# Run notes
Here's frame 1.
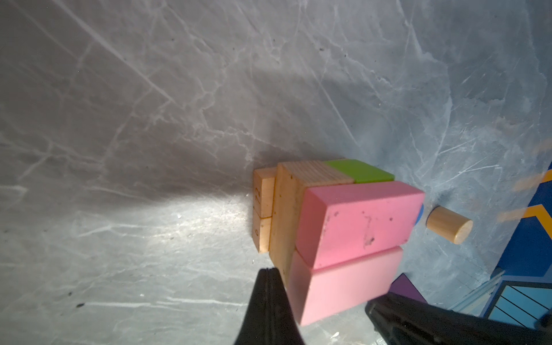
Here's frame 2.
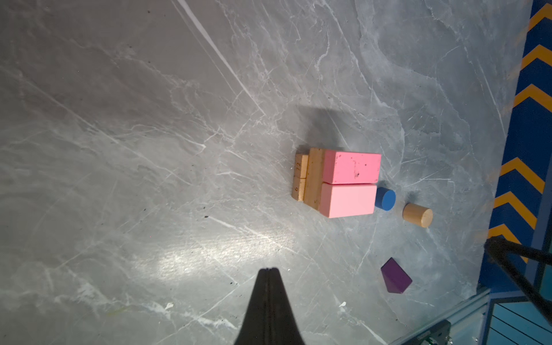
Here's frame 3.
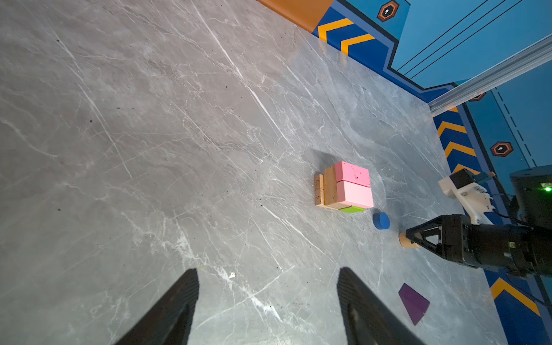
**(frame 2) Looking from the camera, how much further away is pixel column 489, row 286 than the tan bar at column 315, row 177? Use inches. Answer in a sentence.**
Pixel column 489, row 286 is farther by 13.1 inches.

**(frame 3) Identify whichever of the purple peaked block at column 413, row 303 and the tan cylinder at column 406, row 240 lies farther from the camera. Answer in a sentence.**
That would be the tan cylinder.

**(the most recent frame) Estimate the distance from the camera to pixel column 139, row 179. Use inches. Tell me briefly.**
Somewhere near 8.7 inches.

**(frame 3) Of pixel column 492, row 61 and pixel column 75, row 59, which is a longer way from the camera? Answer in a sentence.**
That would be pixel column 492, row 61.

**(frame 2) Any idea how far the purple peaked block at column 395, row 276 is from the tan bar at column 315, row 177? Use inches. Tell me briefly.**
9.9 inches

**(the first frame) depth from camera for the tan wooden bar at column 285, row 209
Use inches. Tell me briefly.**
4.0 inches, roughly.

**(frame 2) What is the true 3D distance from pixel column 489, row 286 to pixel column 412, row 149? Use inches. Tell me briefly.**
Just about 21.8 inches.

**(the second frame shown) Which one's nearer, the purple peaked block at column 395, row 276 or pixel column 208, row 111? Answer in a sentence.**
The closer one is pixel column 208, row 111.

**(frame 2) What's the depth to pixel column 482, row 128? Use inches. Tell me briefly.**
15.6 inches or so.

